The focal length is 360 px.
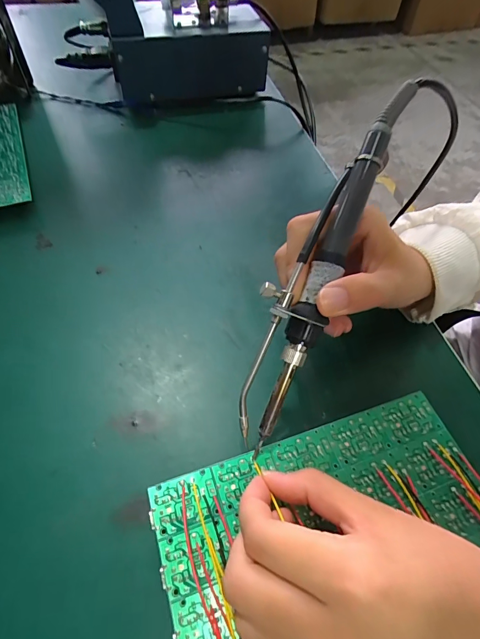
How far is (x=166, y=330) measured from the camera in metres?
0.265

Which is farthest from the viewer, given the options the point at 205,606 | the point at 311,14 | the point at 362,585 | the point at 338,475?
the point at 311,14

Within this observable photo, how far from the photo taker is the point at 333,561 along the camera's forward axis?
129 mm

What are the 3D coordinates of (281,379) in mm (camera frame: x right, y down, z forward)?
(23, 33, 197)

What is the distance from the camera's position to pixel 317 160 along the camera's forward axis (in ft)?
1.222

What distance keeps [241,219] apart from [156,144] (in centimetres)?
14.5

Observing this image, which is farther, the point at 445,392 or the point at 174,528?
the point at 445,392

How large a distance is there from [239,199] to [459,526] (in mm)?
300

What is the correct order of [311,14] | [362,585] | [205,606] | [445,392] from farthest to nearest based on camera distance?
[311,14]
[445,392]
[205,606]
[362,585]

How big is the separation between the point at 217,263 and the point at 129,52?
9.87 inches

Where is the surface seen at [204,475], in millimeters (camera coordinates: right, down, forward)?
(-19, 85, 196)

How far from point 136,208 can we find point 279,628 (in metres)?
0.321

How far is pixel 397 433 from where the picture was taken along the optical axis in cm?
21.3

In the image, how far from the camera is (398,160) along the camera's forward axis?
4.930ft

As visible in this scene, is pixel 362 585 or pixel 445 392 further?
pixel 445 392

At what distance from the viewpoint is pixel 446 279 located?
0.245 meters

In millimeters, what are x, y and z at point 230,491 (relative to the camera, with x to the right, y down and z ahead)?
(-5, 92, 192)

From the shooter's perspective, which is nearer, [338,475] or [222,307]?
[338,475]

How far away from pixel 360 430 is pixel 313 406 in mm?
42

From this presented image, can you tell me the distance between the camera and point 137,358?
0.248m

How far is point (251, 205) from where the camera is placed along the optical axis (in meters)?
0.344

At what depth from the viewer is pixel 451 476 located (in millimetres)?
200

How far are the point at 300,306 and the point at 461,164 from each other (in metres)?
1.781
